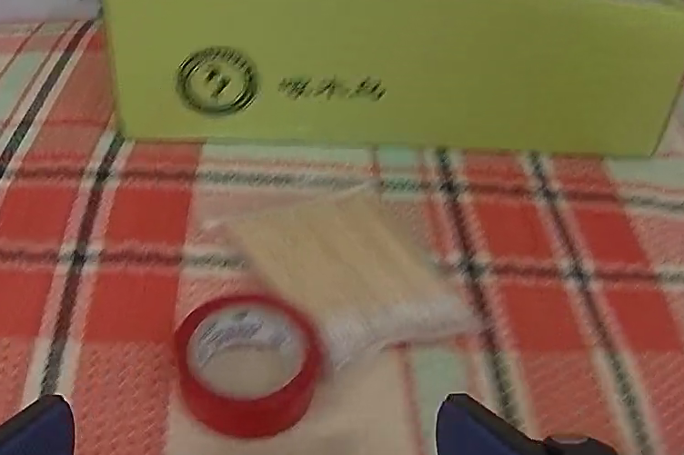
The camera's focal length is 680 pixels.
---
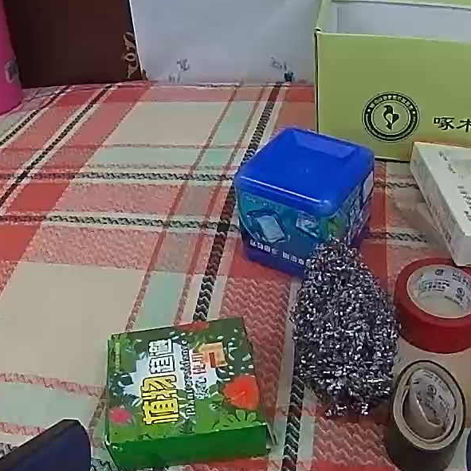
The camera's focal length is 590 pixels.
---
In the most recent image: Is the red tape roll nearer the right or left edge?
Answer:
Right
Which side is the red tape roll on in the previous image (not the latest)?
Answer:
Left
